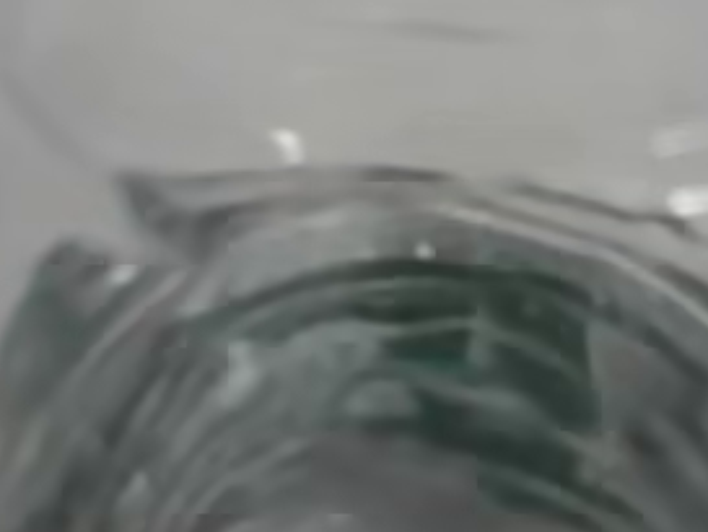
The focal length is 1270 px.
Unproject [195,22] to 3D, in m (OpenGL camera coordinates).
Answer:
(-0.043, 0.066, -0.340)

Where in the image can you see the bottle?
(473, 247)

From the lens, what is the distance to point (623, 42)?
1.164 ft

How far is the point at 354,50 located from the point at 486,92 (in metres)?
0.04

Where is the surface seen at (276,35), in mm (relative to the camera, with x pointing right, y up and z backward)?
(-21, 62, -340)

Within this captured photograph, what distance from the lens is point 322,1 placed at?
360mm

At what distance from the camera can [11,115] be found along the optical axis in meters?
0.29

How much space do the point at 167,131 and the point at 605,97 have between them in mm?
115

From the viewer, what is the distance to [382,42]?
342 mm

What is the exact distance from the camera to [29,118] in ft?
0.96

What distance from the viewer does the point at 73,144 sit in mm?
288

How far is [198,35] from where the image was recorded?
335mm

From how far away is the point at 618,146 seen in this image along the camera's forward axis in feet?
1.02
